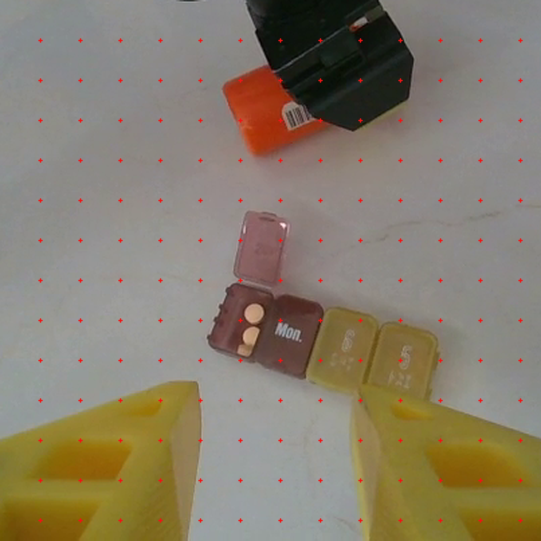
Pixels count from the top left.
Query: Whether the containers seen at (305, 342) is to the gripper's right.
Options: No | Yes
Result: Yes
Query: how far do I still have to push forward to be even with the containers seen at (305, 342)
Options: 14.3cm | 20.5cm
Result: 14.3cm
